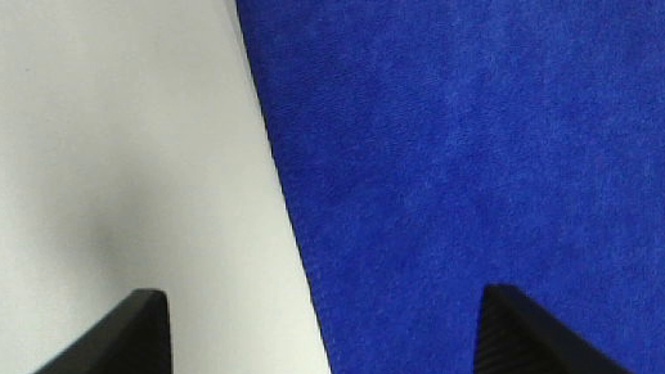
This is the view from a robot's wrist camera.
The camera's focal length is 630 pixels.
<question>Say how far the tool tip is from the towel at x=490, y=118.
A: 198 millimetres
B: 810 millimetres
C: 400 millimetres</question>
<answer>A</answer>
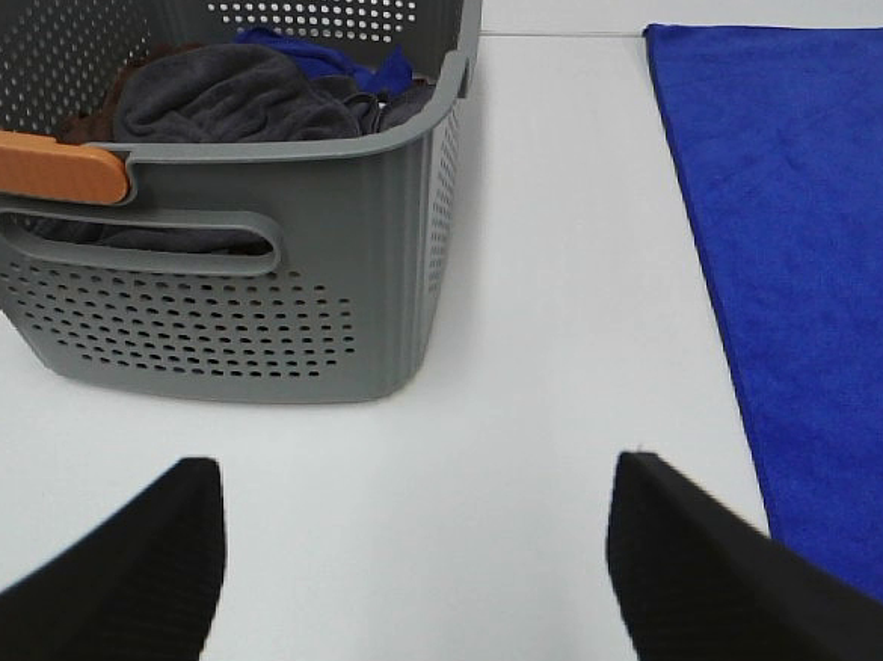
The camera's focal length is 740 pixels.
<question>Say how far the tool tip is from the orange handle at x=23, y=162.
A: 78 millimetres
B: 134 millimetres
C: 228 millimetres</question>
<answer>C</answer>
